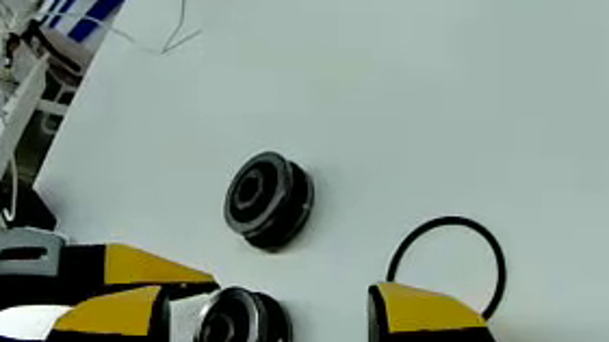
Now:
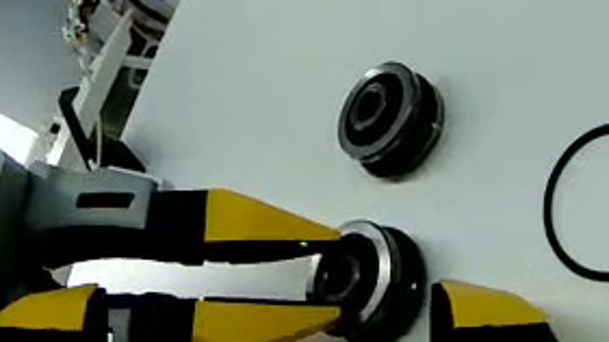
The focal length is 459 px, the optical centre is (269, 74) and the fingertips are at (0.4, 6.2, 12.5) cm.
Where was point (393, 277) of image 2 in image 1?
[261, 336]
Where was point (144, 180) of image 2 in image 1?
[54, 237]
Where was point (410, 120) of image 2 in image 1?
[283, 202]
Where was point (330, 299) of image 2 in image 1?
out of view
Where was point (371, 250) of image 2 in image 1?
[244, 312]
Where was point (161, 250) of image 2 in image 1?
[68, 294]
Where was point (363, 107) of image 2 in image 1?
[244, 189]
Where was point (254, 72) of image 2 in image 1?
[157, 140]
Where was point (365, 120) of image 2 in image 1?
[245, 201]
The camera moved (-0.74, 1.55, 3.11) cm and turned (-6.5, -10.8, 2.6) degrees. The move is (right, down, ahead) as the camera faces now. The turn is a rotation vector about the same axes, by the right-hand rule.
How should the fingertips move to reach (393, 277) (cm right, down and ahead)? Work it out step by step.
In image 1: (261, 336)
Lens distortion: too large to triangulate
Depth ~ 13.0 cm
Right of the camera ~ 3.9 cm
Down from the camera ~ 6.4 cm
From the fingertips = (right, down, depth) - fingertips = (3.9, 6.4, 13.0) - (0.4, 6.2, 12.5) = (3.5, 0.2, 0.5) cm
If I closed now, would that point be between the fingertips? maybe
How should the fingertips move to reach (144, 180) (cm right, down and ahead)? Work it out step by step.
In image 1: (54, 237)
Lens distortion: too large to triangulate
Depth ~ 17.0 cm
Right of the camera ~ -4.8 cm
Down from the camera ~ 4.1 cm
From the fingertips = (right, down, depth) - fingertips = (-4.8, 4.1, 17.0) - (0.4, 6.2, 12.5) = (-5.2, -2.1, 4.5) cm
If I closed now, would that point be between the fingertips? no
